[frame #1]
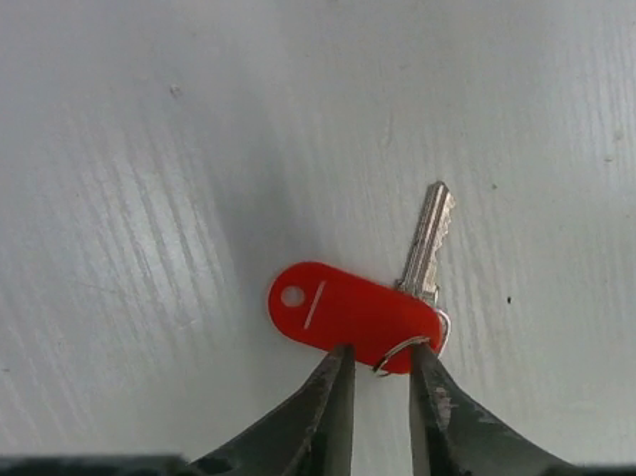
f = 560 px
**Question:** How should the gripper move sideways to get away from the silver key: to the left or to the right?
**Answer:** Left.

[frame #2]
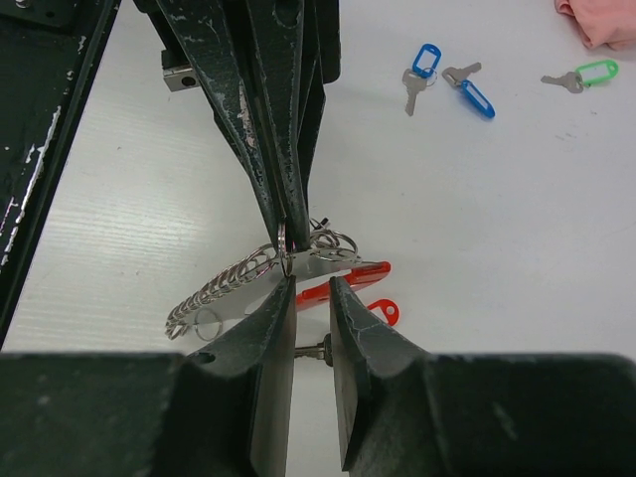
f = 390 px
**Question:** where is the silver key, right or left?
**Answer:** Right.

